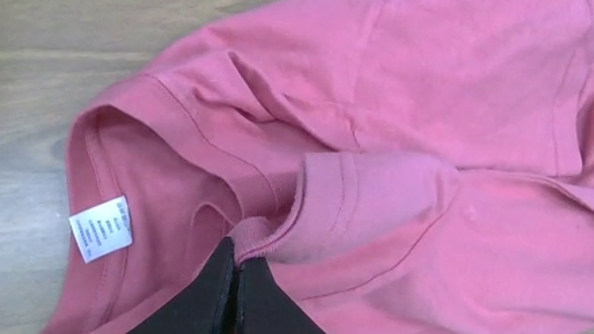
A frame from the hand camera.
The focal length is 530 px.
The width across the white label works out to 2.9 cm.
